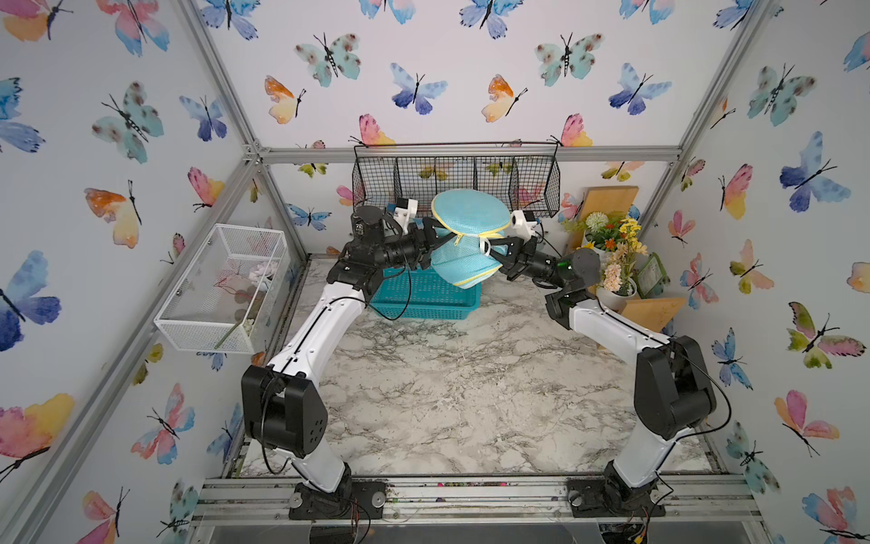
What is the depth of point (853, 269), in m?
0.559
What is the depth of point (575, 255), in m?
0.620
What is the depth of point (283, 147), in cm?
95.2
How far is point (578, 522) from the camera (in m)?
0.728
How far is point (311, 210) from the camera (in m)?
1.134
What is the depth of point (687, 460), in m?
0.806
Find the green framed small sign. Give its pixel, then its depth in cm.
(653, 273), 112.6 cm
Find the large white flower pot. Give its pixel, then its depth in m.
(607, 226), 0.994 m
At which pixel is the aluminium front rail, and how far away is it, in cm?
(708, 498), 76.3 cm
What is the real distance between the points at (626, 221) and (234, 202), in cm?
98.2
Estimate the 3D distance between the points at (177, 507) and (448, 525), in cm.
56.1
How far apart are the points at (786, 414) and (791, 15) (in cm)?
80.6
